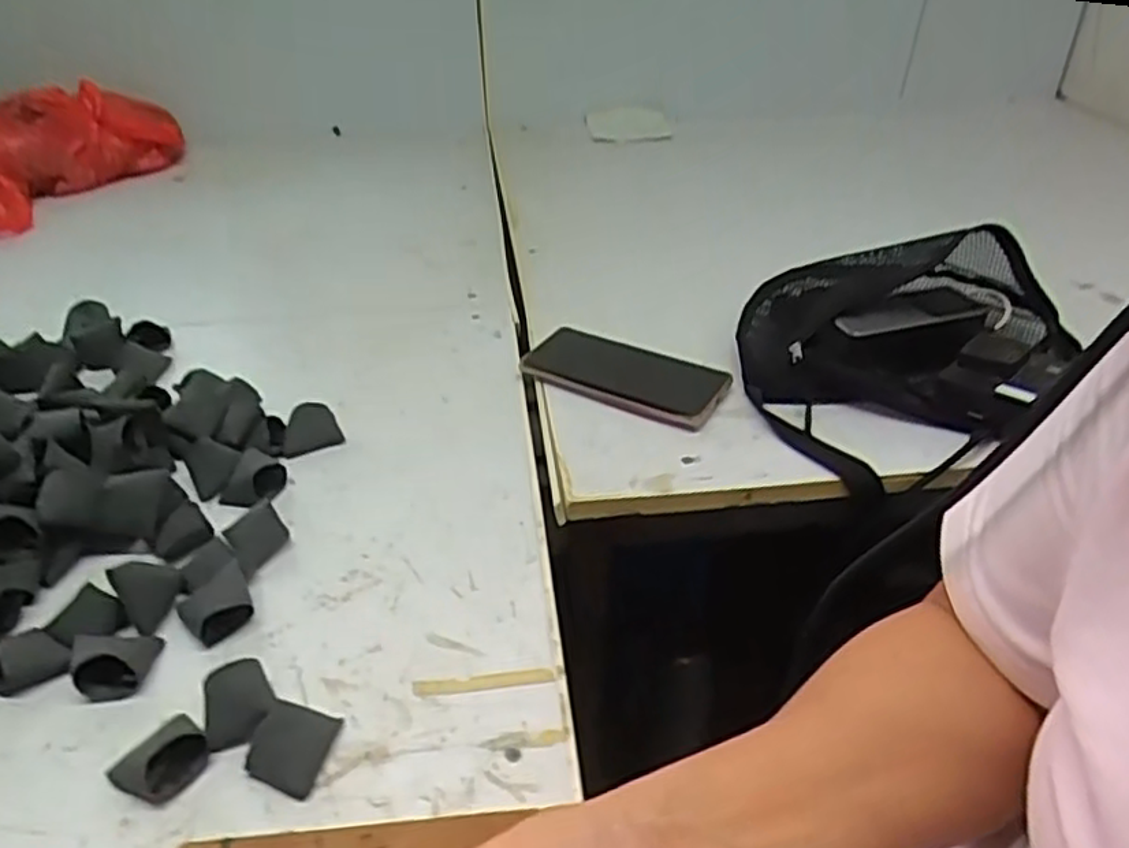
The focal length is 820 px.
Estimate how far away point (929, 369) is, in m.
0.615
